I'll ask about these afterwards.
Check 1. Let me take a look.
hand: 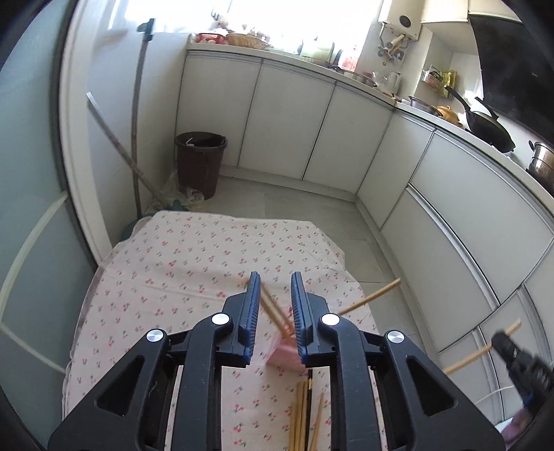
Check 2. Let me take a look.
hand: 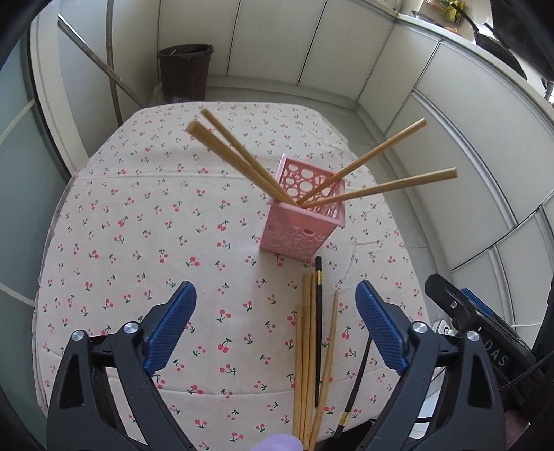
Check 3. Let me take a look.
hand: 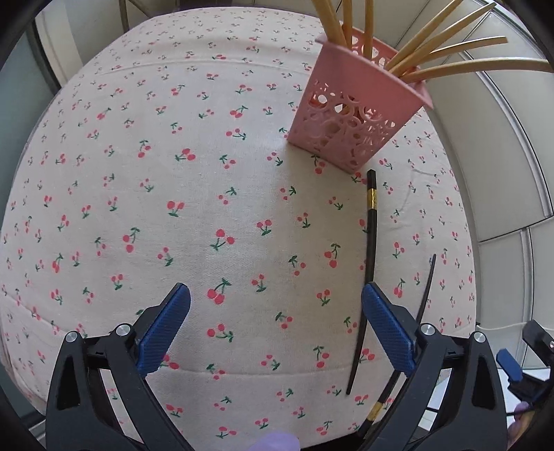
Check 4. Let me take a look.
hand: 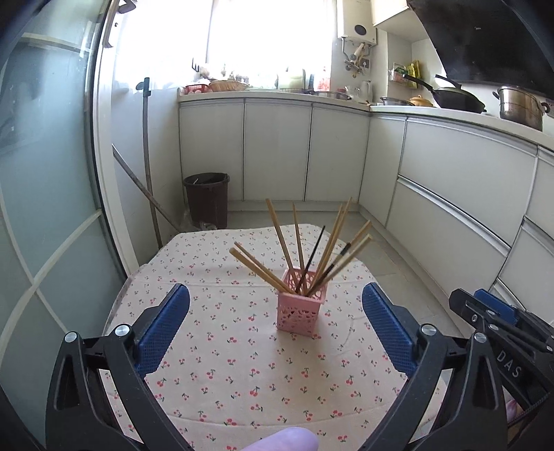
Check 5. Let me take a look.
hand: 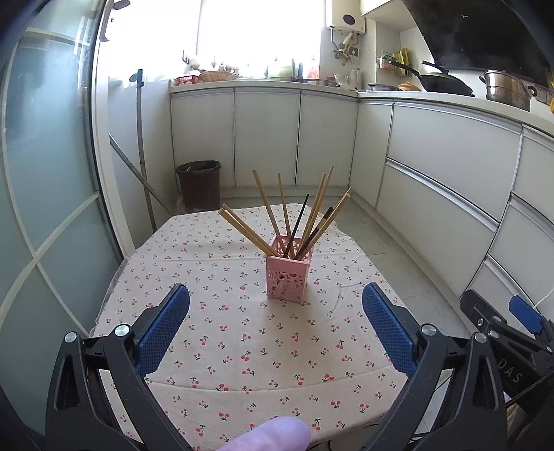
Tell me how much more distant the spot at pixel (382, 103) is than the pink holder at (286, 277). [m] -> 0.586 m
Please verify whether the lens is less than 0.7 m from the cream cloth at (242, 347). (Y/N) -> Y
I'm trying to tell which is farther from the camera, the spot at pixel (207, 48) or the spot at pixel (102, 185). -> the spot at pixel (207, 48)
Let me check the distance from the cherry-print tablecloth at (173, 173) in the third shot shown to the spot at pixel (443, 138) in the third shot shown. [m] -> 0.965 m
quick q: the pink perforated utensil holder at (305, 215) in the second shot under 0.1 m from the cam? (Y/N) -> N
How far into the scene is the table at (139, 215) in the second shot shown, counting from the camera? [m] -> 0.261 m
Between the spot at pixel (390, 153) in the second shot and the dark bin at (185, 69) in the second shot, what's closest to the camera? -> the dark bin at (185, 69) in the second shot
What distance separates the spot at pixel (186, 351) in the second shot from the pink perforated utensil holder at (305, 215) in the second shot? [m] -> 0.195 m
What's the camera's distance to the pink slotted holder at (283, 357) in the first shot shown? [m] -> 0.274 m
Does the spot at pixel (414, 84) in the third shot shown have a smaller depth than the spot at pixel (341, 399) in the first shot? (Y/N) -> N
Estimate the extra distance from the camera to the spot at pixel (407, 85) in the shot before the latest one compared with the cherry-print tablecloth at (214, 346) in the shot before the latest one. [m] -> 0.871 m
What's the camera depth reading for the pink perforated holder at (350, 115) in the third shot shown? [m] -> 0.123 m
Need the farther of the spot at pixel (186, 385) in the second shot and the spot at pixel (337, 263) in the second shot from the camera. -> the spot at pixel (337, 263) in the second shot
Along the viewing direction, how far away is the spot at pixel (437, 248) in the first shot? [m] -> 0.687 m
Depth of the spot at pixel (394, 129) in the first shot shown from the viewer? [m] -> 1.017 m
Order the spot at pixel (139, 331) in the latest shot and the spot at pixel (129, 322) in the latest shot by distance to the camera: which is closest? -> the spot at pixel (139, 331) in the latest shot
